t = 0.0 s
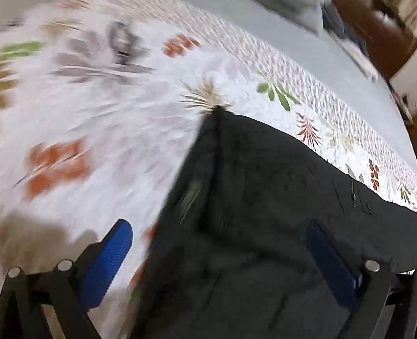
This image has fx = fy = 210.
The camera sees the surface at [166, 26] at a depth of 15 inches.
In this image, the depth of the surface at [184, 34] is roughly 15 inches.
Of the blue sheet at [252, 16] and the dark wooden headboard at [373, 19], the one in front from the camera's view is the blue sheet.
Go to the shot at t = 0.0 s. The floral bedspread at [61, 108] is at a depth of 8 inches.
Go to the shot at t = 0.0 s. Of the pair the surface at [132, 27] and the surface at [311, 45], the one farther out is the surface at [311, 45].
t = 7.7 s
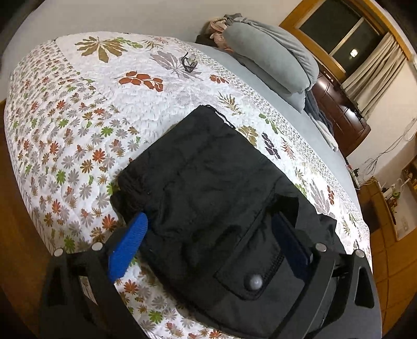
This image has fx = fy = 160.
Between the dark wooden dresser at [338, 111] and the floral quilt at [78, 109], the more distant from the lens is the dark wooden dresser.
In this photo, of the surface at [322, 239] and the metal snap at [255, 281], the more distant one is the surface at [322, 239].
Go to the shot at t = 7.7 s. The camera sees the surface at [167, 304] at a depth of 4 inches.
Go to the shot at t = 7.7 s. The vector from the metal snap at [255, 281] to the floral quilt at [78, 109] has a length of 10 inches.
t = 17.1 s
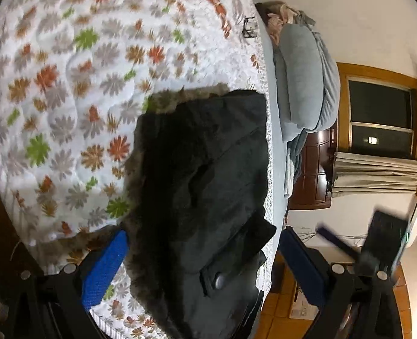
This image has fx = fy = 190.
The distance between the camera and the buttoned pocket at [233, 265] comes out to 7 inches.
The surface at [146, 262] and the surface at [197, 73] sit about 6 inches from each other.
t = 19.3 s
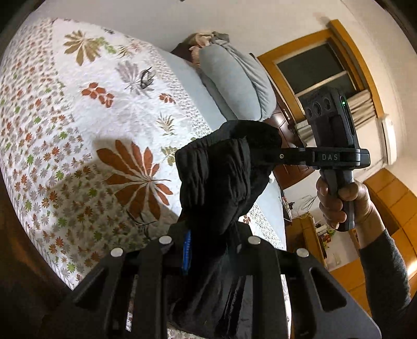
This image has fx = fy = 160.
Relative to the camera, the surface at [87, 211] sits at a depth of 7 inches.
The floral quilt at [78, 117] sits 8 inches from the camera.
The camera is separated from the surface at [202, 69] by 42 inches.
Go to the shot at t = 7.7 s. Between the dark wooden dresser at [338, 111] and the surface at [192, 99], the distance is 80 inches.
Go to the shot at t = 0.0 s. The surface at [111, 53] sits 11 inches from the camera.
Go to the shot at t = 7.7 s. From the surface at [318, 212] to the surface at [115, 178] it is 18 inches.
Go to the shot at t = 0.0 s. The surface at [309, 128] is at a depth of 17 inches.
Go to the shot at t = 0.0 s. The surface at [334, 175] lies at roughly 14 inches from the camera.
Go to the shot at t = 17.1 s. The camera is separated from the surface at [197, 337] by 5 inches.
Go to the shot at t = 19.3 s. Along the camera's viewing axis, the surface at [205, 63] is 40 inches out.
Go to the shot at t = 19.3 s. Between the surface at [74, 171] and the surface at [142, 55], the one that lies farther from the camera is the surface at [142, 55].
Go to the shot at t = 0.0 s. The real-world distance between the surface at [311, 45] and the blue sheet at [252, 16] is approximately 12 inches.
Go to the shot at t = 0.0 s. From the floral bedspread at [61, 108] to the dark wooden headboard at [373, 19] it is 82 inches.
